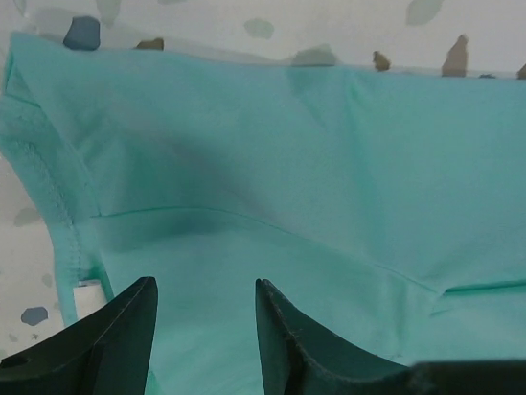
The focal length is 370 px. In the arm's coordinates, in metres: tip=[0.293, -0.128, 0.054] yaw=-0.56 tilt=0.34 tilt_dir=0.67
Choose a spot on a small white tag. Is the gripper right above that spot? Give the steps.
Small white tag: at (86, 298)
Spot straight below the gripper: (199, 240)
Error right in the picture: about -0.059 m
Error up in the picture: about -0.034 m
Picture right, in the arm's axes = (cos(yaw), sin(yaw)) = (cos(-0.56), sin(-0.56)) = (0.847, -0.531)
Picture up, in the arm's axes = (-sin(yaw), cos(yaw)) = (0.531, 0.847)
Move = error right * picture right + error up * picture up = -0.059 * (0.847, -0.531) + (-0.034) * (0.531, 0.847) = (-0.068, 0.003) m
Goal = tip + move = (0.293, -0.128) + (-0.068, 0.003) = (0.225, -0.125) m
Distance to move = sqrt((-0.068)^2 + 0.003^2) = 0.068 m
Lined up (within 0.02 m)? 0.068 >= 0.02, so no
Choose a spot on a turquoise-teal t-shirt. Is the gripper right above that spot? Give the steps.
Turquoise-teal t-shirt: at (296, 181)
Spot straight below the gripper: (199, 240)
Error right in the picture: about 0.045 m
Error up in the picture: about 0.027 m
Picture right, in the arm's axes = (cos(yaw), sin(yaw)) = (cos(-0.56), sin(-0.56)) = (0.847, -0.531)
Picture up, in the arm's axes = (-sin(yaw), cos(yaw)) = (0.531, 0.847)
Move = error right * picture right + error up * picture up = 0.045 * (0.847, -0.531) + 0.027 * (0.531, 0.847) = (0.052, -0.001) m
Goal = tip + move = (0.293, -0.128) + (0.052, -0.001) = (0.345, -0.129) m
Distance to move = sqrt(0.052^2 + (-0.001)^2) = 0.052 m
Lined up (within 0.02 m)? 0.052 >= 0.02, so no
